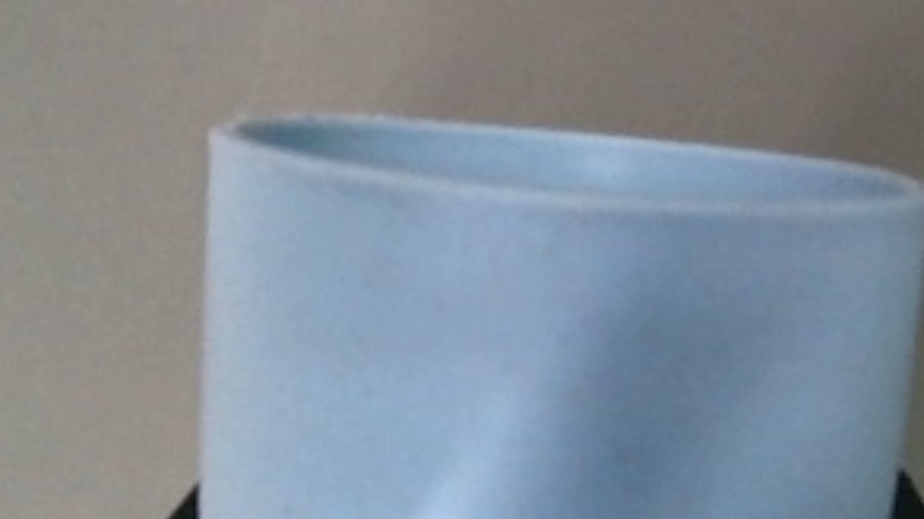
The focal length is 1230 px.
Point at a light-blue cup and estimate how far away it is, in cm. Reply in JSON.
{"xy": [555, 397], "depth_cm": 12.4}
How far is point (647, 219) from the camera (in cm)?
12.4
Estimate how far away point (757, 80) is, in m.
0.53
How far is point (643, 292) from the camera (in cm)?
12.2
